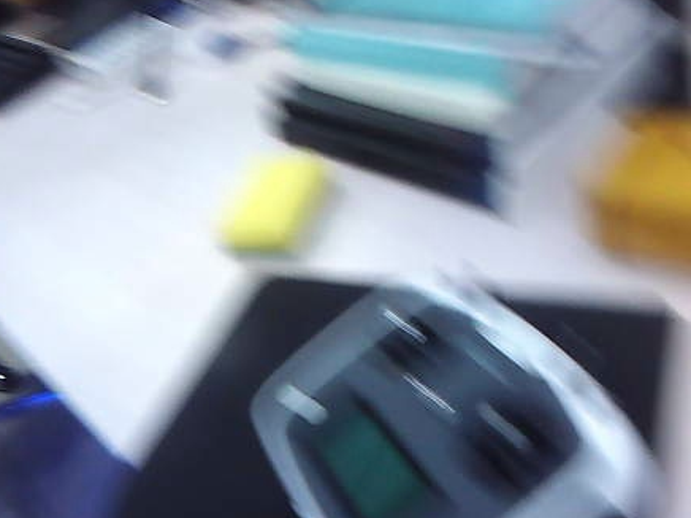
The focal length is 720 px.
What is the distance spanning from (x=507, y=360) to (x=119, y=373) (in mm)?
317

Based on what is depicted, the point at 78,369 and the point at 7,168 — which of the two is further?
the point at 7,168

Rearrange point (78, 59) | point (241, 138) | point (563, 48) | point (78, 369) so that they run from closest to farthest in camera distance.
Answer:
point (563, 48) → point (78, 369) → point (241, 138) → point (78, 59)

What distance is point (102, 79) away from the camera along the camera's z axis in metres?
1.04

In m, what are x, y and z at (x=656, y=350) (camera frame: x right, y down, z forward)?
(0.180, 0.053, 0.424)

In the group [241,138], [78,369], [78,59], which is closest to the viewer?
[78,369]

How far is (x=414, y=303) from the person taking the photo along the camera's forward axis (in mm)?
429

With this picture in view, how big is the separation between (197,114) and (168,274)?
296mm

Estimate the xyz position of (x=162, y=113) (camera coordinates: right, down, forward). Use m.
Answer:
(-0.228, -0.182, 0.898)

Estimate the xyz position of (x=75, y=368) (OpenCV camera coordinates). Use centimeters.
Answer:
(-21.8, 8.8, 57.3)

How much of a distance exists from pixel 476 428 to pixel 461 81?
309 millimetres

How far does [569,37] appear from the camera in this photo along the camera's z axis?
22.03 inches

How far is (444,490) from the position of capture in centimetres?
33.9

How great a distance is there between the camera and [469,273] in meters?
0.52

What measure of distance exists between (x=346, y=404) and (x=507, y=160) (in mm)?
235

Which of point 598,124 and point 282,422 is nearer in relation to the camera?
point 282,422

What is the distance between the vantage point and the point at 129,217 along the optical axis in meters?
0.73

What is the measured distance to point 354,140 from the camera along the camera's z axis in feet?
2.15

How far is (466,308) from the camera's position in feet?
1.34

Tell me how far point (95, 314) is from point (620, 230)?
0.42 meters

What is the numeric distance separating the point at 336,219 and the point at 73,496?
115.8cm

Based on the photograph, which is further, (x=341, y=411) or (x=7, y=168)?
(x=7, y=168)

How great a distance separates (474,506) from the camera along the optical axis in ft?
1.07
